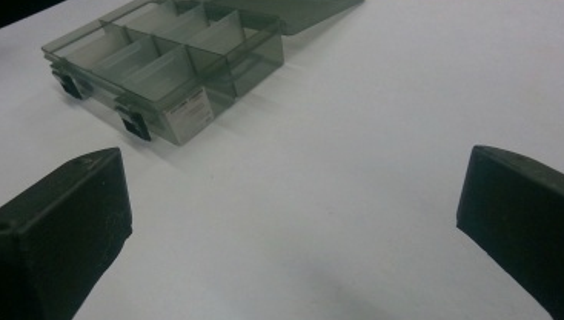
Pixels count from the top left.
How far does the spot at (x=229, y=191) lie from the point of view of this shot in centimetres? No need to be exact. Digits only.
21

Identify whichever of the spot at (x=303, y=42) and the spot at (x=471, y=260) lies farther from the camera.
spot at (x=303, y=42)

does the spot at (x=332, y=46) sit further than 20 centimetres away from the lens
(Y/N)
Y

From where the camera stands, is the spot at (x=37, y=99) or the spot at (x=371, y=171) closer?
spot at (x=371, y=171)

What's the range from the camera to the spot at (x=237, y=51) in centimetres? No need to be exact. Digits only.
25

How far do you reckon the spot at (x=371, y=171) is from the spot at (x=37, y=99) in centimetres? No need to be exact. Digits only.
33

